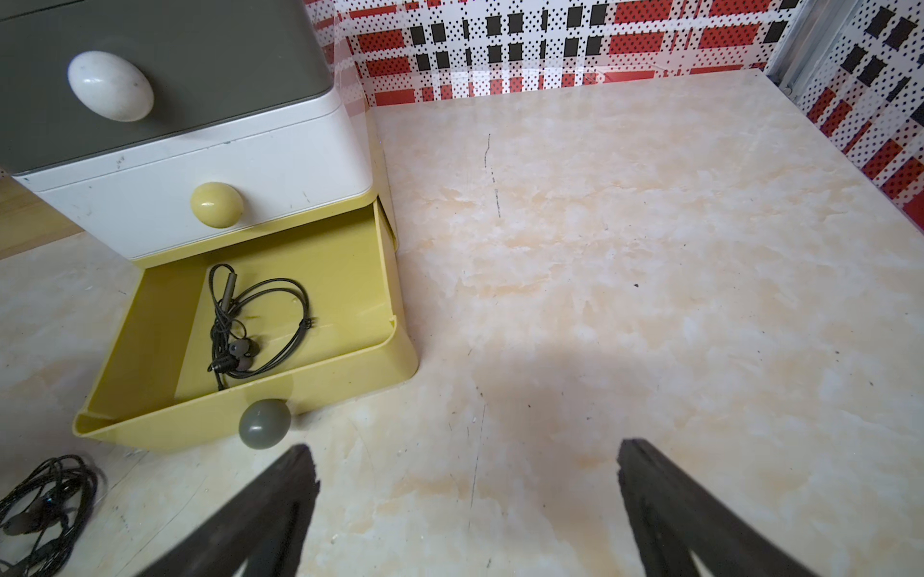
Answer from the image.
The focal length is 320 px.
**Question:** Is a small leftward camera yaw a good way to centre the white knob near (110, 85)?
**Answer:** yes

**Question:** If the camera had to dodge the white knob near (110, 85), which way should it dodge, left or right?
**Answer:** right

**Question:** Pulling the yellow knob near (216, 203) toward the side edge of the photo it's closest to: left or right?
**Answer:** left

